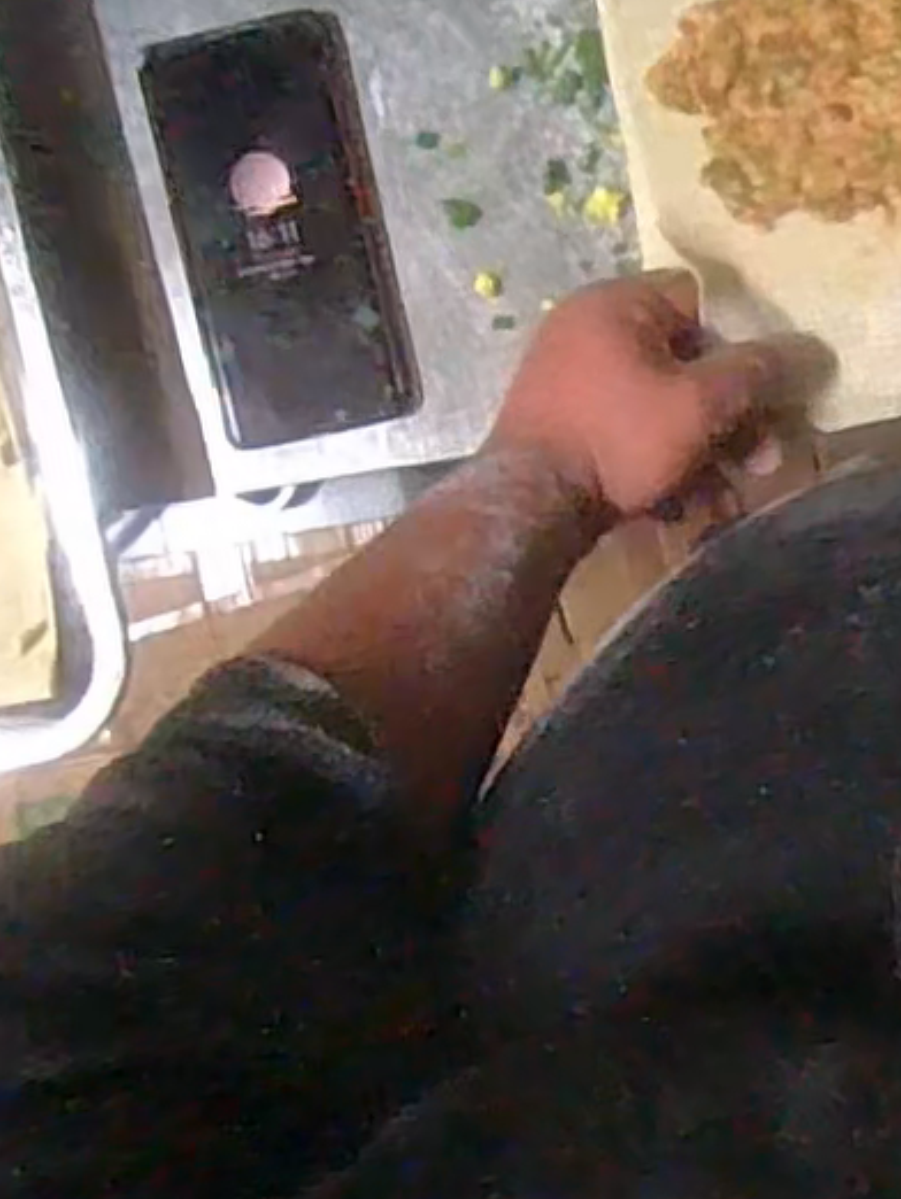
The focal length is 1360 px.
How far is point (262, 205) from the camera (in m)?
0.53
